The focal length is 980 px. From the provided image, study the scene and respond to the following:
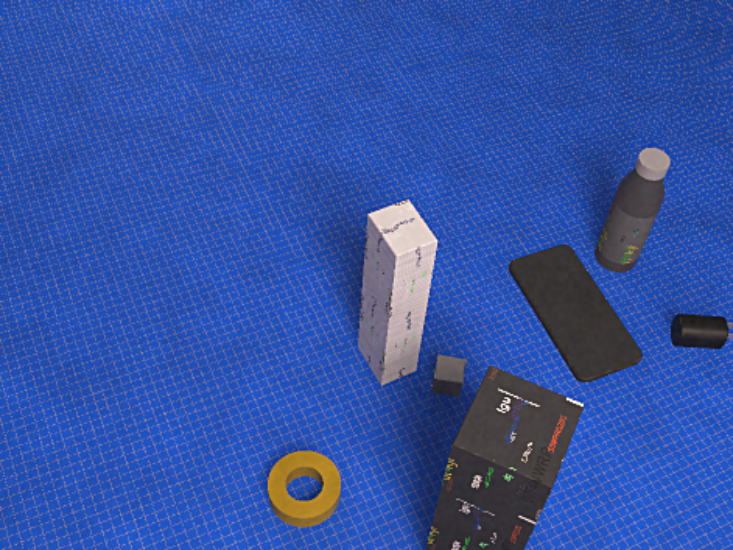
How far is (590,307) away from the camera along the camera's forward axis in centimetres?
97.0

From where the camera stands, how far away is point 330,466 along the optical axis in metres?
0.842

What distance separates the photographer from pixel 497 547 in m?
0.733

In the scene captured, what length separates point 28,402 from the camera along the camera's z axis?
88.8cm

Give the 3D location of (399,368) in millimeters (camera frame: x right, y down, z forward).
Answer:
(31, 86, 904)

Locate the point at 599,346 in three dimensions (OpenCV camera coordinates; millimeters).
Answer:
(228, 70, 942)

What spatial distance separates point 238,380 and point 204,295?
104 millimetres

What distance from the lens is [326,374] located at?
3.015 feet

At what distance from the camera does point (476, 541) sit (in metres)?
0.741

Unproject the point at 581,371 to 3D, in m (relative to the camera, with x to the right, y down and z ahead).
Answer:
(0.205, 0.092, 0.924)

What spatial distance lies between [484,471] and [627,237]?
1.300 feet

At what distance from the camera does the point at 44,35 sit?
118.2cm

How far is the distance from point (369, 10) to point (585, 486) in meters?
0.676

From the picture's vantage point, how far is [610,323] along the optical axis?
37.78 inches

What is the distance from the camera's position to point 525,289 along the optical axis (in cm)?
98.0
